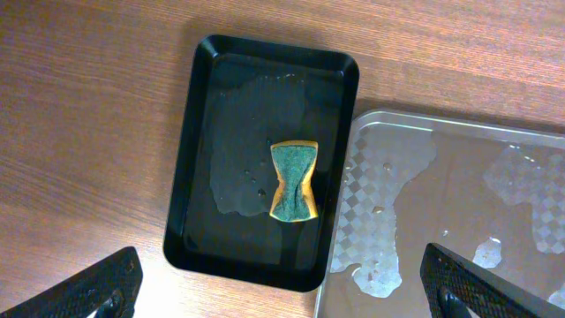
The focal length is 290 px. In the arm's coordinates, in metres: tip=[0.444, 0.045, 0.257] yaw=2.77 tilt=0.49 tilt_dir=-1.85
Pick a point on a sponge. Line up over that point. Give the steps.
Sponge: at (293, 180)
Going straight down, the gripper lands at: (292, 195)
Error right in the image ~ 0.002 m
Error up in the image ~ 0.018 m
Image right, in the arm's axes = (cos(yaw), sin(yaw)) = (cos(2.77), sin(2.77)) = (-0.932, 0.363)
Image up, in the arm's axes = (-sin(yaw), cos(yaw)) = (-0.363, -0.932)
Move = error right * image right + error up * image up = 0.002 * (-0.932, 0.363) + 0.018 * (-0.363, -0.932) = (-0.008, -0.016) m
Goal = tip + move = (0.444, 0.045) + (-0.008, -0.016) = (0.436, 0.029) m
Distance to move = sqrt((-0.008)**2 + (-0.016)**2) = 0.018 m
Lined up before moving (within 0.02 m)? 0.018 < 0.02, so yes
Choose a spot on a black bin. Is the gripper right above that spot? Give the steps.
Black bin: at (190, 177)
Going straight down, the gripper lands at: (292, 195)
Error right in the image ~ -0.127 m
Error up in the image ~ 0.018 m
Image right, in the arm's axes = (cos(yaw), sin(yaw)) = (cos(2.77), sin(2.77)) = (-0.932, 0.363)
Image up, in the arm's axes = (-sin(yaw), cos(yaw)) = (-0.363, -0.932)
Move = error right * image right + error up * image up = -0.127 * (-0.932, 0.363) + 0.018 * (-0.363, -0.932) = (0.112, -0.063) m
Goal = tip + move = (0.444, 0.045) + (0.112, -0.063) = (0.556, -0.018) m
Distance to move = sqrt(0.112**2 + (-0.063)**2) = 0.129 m
Lined up (within 0.02 m)? 0.129 >= 0.02, so no
